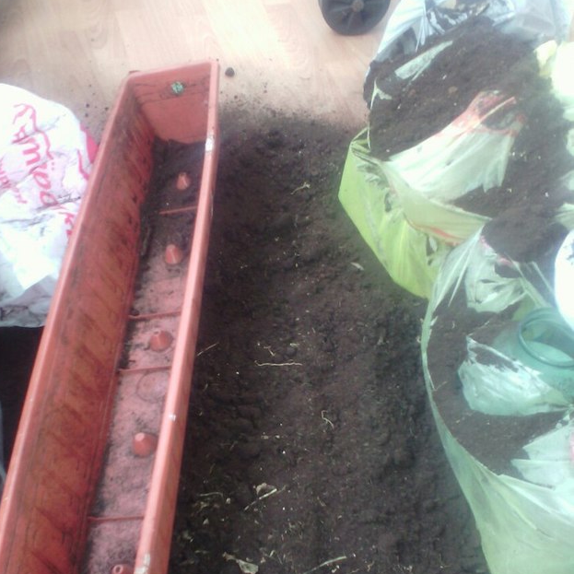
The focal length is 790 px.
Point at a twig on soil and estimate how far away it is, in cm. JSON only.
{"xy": [316, 569], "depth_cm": 102.5}
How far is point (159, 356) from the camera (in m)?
1.185
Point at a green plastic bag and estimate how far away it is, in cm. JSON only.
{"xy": [394, 222], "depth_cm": 119.7}
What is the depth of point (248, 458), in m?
1.103
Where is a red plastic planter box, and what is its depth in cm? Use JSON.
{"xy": [106, 404], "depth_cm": 115.2}
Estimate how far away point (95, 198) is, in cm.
117.3
